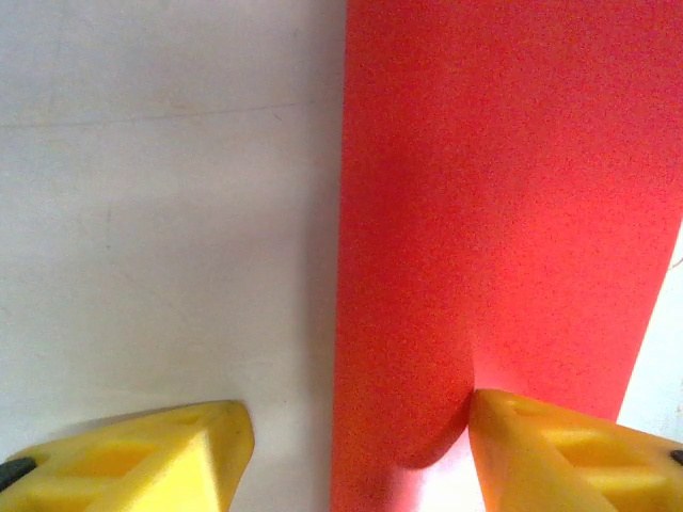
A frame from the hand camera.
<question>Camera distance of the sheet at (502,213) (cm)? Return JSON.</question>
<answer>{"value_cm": 8.2}</answer>
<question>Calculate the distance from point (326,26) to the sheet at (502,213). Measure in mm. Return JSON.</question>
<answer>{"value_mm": 47}</answer>
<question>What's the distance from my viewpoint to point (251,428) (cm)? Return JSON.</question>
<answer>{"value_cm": 9.1}</answer>
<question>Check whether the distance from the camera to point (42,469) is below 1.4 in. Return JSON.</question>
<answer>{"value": false}</answer>
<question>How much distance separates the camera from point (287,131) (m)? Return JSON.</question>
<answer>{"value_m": 0.071}</answer>
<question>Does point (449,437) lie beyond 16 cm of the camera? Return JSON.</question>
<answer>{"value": false}</answer>
